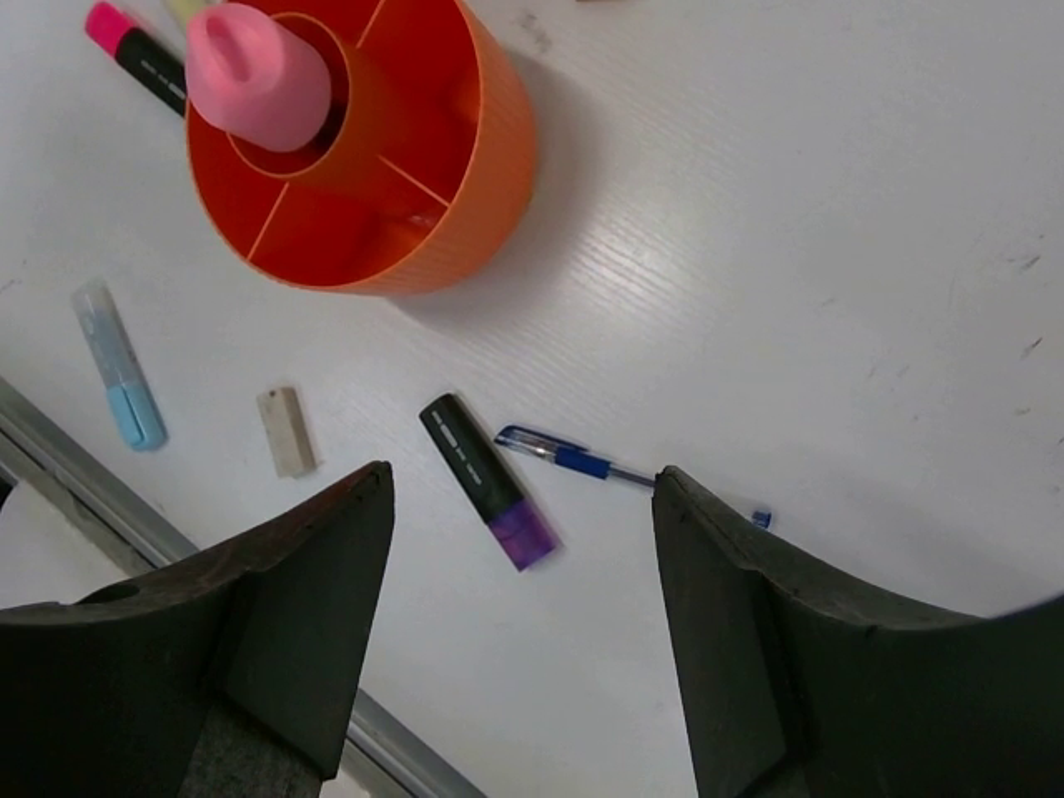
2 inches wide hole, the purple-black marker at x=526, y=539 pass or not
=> Yes
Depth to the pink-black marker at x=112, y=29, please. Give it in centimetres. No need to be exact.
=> 40 centimetres
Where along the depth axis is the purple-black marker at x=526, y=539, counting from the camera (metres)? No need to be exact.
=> 0.35 metres
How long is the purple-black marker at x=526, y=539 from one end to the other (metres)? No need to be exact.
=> 0.10 metres
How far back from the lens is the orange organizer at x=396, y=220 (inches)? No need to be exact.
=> 14 inches
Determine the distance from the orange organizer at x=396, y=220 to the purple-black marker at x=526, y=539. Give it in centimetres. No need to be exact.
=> 18 centimetres
